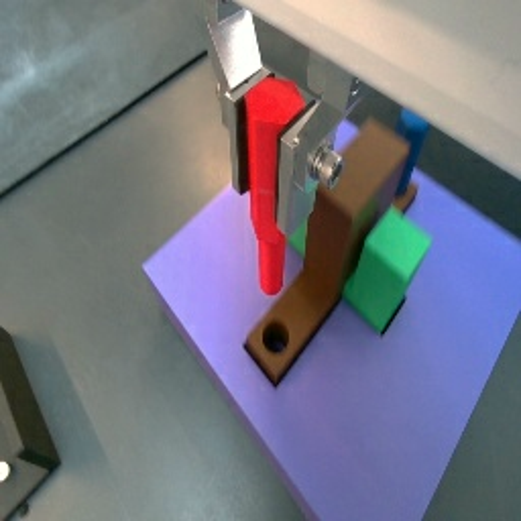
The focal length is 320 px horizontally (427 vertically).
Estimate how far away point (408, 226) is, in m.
0.199
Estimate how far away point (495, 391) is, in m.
0.257
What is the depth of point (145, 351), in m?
0.287
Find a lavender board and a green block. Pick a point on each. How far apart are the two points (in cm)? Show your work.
Lavender board: at (365, 424), depth ≈ 20.1 cm
Green block: at (395, 249), depth ≈ 19.2 cm
Difference across the image ≈ 8.5 cm
Depth difference = 20.1 - 19.2 = 0.9 cm
Distance = √(difference across the image² + depth difference²) = √(8.5² + 0.9²) = 8.5 cm
